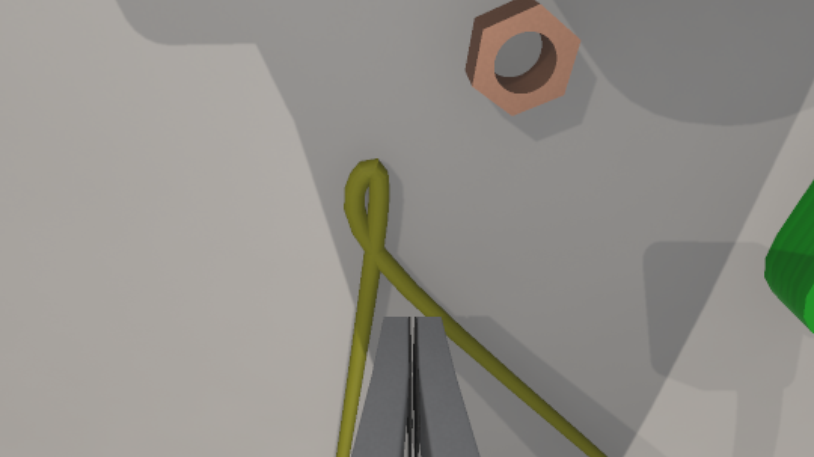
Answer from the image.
Q: Under 3.5 centimeters from my fingertips to the nut at (x=540, y=74)?
A: No.
Q: Which direction, left or right, aligns the end effector with pixel (x=303, y=421)?
A: Left.
Q: If the end effector travels 3.1 centimeters straight along where it's pointed, does it stop short of pixel (x=303, y=421)?
A: No.
